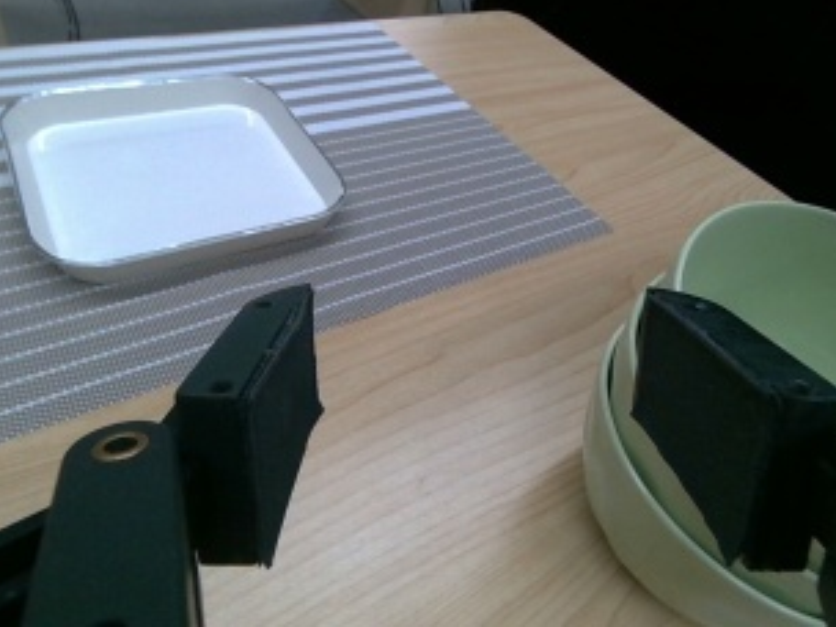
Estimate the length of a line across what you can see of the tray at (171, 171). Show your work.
True span ≈ 15.2 cm
Edges: (19, 202), (304, 131)
Span in the image = sqrt((304 - 19)^2 + (202 - 131)^2) = 294 px
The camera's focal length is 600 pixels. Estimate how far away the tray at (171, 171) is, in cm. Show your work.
Depth = focal length * true span / span in the image = 600 * 15.2 / 294 = 31.0 cm
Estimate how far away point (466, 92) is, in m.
0.468
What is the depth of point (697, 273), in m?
0.193
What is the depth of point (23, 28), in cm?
166.0
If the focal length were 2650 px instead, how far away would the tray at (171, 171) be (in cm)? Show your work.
Depth = focal length * true span / span in the image = 2650 * 15.2 / 294 = 137.0 cm
